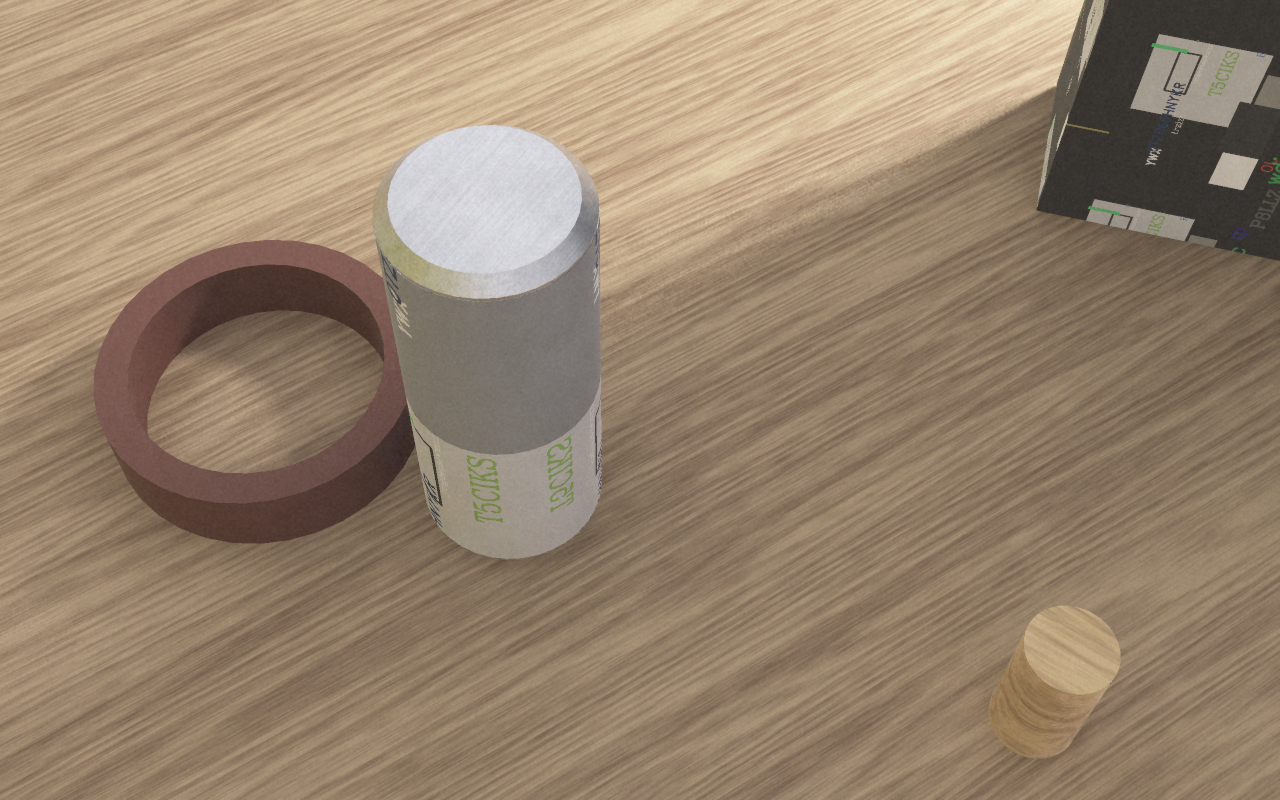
Which has the larger depth value, the can near (497, 332) or the point at (918, 672)?
the point at (918, 672)

what is distance of the cylinder near (1053, 681) to the camera
0.397 meters

is the point at (435, 268) nearer to camera compared to the point at (148, 155)
yes

As seen in the photo, which lies farther from the camera: the point at (1092, 691) or the point at (497, 67)?
the point at (497, 67)

How far away from the viewer does the point at (353, 325) sit?
0.506 meters

distance camera the point at (473, 775)
0.427 meters

How much distance lies between the can near (497, 332) and the cylinder near (1053, 681), point to point?
0.165 meters

